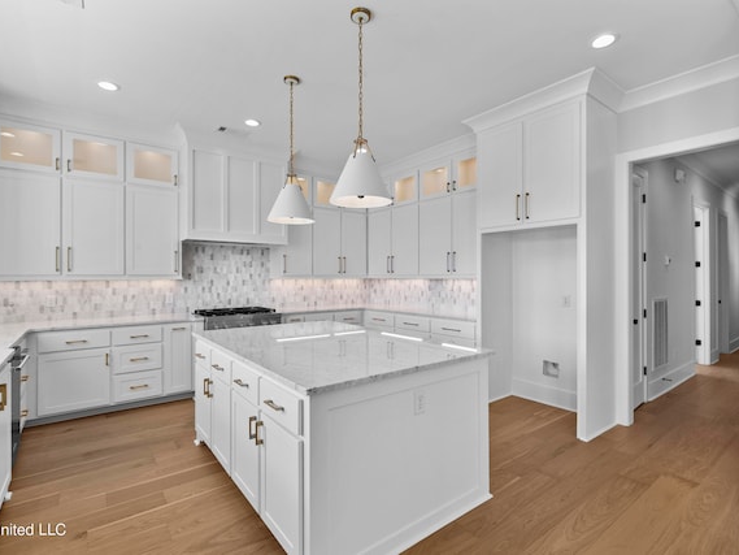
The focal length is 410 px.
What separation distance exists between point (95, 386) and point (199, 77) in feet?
9.14

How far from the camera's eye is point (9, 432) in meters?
2.41

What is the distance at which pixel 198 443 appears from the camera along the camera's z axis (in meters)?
3.07

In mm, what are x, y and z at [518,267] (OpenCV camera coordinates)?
(1516, -105, 4206)

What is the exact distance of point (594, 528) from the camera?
209 cm

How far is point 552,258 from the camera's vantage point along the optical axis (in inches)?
154

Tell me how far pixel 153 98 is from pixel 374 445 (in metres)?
3.24

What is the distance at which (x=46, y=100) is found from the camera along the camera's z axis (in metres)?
3.41

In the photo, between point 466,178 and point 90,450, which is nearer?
point 90,450

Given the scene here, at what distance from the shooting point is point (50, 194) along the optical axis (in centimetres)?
365

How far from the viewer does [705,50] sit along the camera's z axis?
2.68m

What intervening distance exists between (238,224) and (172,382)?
1.76 metres

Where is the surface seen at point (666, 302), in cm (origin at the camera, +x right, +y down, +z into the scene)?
(314, 26, 438)

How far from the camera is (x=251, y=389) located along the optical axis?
2.11 metres

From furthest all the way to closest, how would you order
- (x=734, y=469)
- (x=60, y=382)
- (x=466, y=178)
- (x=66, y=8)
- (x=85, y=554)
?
(x=466, y=178) > (x=60, y=382) > (x=734, y=469) > (x=66, y=8) > (x=85, y=554)

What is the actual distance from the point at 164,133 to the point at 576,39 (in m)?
3.71

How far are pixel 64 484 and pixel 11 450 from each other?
1.23 ft

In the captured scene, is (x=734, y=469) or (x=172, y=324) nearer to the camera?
(x=734, y=469)

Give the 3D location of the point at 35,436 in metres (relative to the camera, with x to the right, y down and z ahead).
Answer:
(-2.64, 1.26, 3.27)

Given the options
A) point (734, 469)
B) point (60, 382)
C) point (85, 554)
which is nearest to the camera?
point (85, 554)

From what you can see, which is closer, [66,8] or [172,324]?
[66,8]

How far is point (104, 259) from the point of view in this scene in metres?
3.91

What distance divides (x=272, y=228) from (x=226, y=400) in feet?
8.77
